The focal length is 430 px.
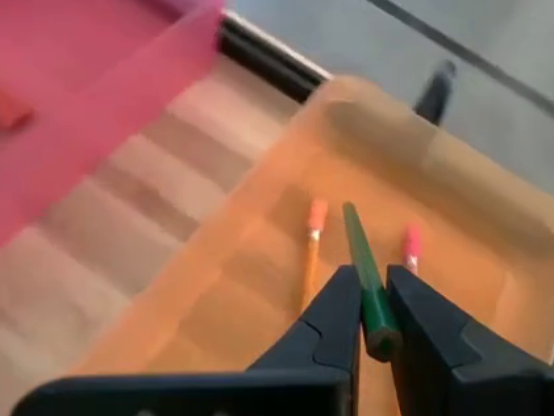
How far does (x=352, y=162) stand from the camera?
0.32m

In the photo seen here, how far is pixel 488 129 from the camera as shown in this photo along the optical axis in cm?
151.2

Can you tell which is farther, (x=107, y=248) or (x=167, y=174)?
(x=167, y=174)

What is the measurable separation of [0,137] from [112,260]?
0.11m

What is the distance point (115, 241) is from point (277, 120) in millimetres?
142

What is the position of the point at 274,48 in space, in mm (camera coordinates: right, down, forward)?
(-1, -126, 340)

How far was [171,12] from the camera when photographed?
35.5cm

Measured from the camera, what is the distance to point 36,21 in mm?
343

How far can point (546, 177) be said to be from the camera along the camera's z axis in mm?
1439

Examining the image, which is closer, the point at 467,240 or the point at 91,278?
the point at 91,278

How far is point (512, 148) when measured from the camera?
1.48m

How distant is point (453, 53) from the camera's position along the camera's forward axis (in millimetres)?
1688

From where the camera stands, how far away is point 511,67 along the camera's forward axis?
1677 millimetres

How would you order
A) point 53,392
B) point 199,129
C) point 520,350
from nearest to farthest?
1. point 53,392
2. point 520,350
3. point 199,129

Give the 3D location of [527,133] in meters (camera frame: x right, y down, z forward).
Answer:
(0.958, -0.286, 1.523)

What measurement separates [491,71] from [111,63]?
67.79 inches

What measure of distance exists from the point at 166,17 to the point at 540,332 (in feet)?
1.19
